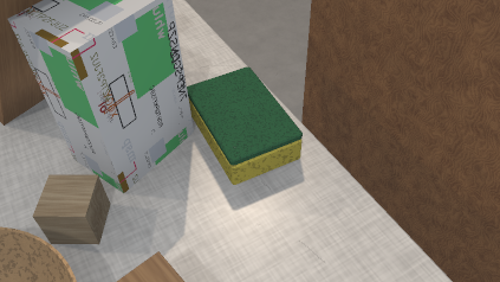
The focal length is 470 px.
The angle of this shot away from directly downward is 43 deg.
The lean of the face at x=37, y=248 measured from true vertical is 23 deg.
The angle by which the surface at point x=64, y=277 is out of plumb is 25 deg.
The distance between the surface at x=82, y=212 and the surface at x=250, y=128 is 0.132 meters.
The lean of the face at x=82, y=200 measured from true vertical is 89 deg.
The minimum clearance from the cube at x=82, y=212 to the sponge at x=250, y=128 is 0.087 meters.
